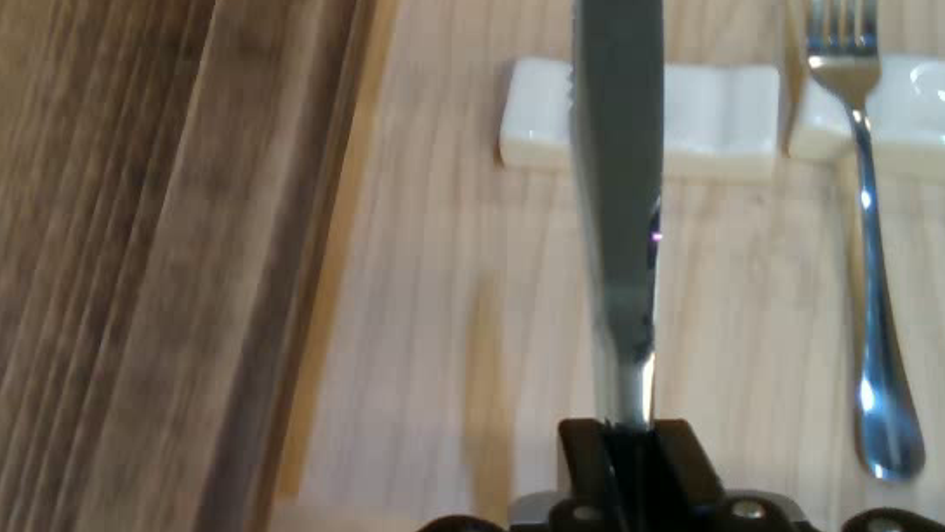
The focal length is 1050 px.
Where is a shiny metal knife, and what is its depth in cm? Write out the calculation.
Pixel: (617, 18)
Edges: (575, 154), (660, 154)
Span in the image = 660 − 575 = 85 px
Physical span ≈ 1.3 cm
Depth = focal length × physical span ÷ span in the image = 1050 × 1.3 ÷ 85 = 16.1 cm
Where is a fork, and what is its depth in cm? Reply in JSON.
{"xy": [841, 32], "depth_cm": 41.4}
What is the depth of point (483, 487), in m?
0.389
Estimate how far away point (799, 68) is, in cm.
43.1
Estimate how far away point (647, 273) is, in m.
0.168
